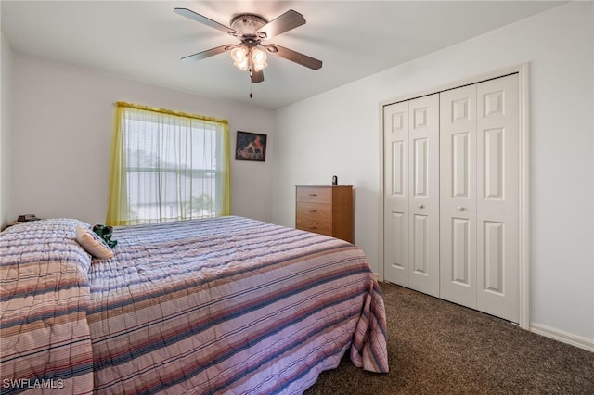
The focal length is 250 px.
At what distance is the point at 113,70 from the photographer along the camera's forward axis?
2904mm

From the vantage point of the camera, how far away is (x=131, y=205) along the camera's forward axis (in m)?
3.16

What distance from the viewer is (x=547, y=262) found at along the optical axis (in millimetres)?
1929

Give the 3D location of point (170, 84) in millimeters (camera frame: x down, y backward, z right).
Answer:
(-1504, -3342, -1689)

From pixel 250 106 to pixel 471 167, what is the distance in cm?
333

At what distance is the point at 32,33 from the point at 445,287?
14.6 ft

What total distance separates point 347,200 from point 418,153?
0.97m

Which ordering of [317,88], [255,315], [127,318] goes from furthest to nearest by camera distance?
[317,88]
[255,315]
[127,318]

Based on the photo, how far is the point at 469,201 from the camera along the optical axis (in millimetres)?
2344

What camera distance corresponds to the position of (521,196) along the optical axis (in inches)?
79.7

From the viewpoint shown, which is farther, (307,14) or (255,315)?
(307,14)

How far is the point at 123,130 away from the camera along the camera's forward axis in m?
3.10

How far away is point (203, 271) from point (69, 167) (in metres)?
2.71

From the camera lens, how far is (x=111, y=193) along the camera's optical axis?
303 centimetres

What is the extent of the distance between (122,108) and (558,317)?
4725 millimetres

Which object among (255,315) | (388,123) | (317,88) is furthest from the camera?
(317,88)

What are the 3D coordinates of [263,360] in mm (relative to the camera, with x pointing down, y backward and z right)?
(777, -1195, -162)

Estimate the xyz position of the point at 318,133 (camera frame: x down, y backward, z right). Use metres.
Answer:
(-0.96, -3.78, 0.33)

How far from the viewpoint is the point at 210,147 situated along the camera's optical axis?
381 cm

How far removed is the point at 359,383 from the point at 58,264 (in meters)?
1.60

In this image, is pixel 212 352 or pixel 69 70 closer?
pixel 212 352

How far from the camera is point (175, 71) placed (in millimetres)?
2941

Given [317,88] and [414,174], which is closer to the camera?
[414,174]
